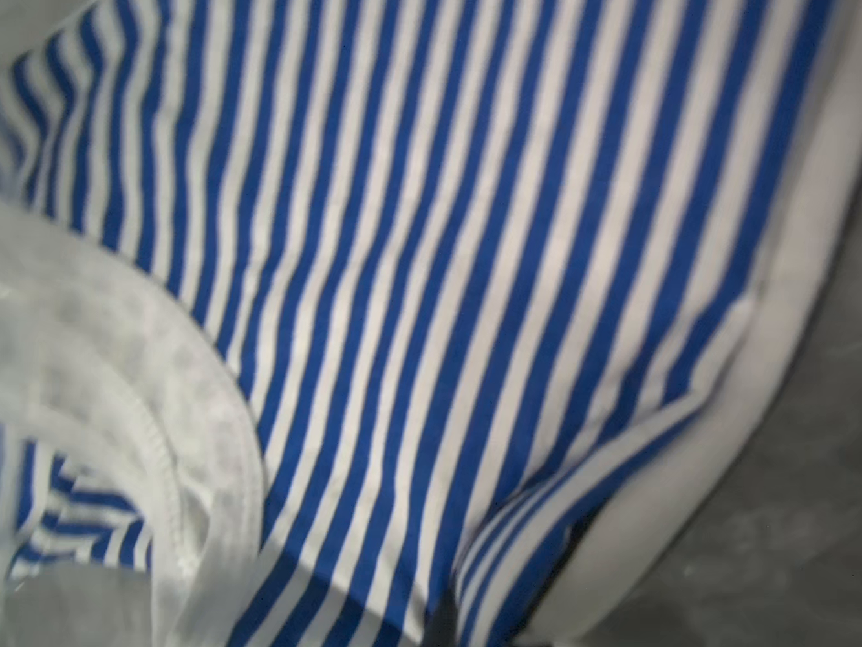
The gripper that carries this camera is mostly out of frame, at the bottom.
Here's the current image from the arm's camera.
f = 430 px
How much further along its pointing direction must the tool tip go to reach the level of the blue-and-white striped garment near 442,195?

~4 centimeters

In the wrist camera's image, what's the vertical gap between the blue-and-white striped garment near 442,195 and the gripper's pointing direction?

up: 8 centimeters

